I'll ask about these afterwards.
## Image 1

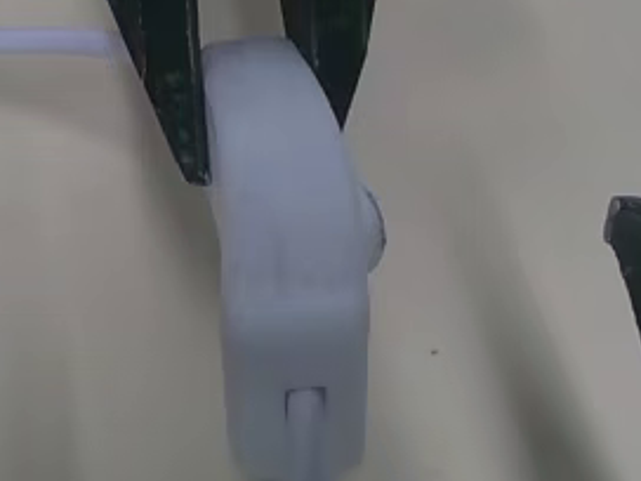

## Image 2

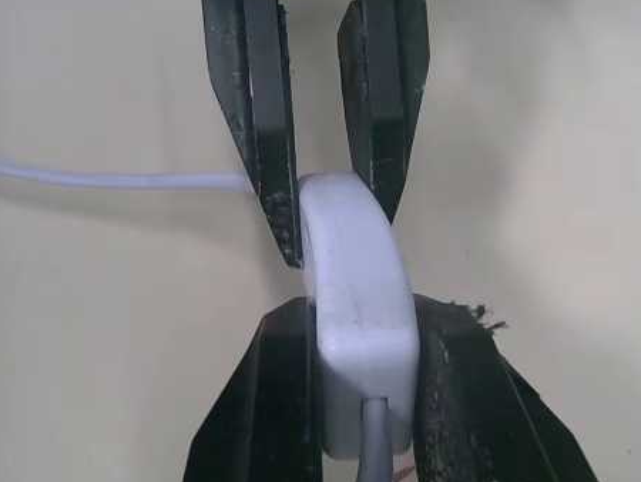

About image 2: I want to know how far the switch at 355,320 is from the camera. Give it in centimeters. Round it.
8 cm
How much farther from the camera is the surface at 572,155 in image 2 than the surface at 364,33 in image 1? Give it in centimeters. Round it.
6 cm
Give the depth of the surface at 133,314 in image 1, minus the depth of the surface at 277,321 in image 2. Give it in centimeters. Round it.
9 cm
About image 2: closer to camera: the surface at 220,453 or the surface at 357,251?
the surface at 220,453
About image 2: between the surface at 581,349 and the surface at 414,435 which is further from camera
the surface at 581,349
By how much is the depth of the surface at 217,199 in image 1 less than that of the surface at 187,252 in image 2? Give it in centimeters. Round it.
9 cm
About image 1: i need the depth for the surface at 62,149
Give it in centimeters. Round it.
19 cm
